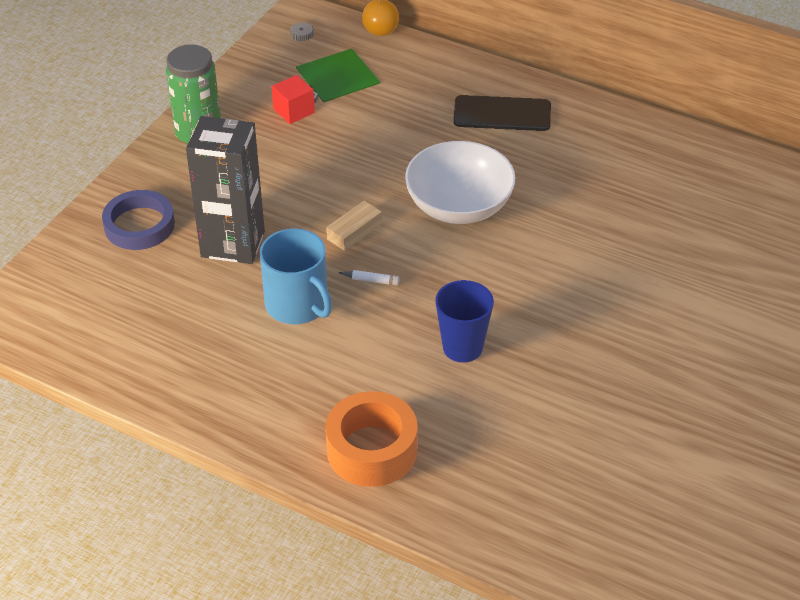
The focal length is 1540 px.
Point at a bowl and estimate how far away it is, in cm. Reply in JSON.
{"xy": [460, 181], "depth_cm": 226.7}
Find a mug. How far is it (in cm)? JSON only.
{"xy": [295, 288], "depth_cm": 202.6}
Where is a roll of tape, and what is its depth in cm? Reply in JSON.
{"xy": [140, 236], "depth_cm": 216.2}
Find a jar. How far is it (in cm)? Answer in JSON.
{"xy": [191, 88], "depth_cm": 225.2}
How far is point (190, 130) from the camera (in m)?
2.31
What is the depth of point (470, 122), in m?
2.36
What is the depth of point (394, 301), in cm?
210.4
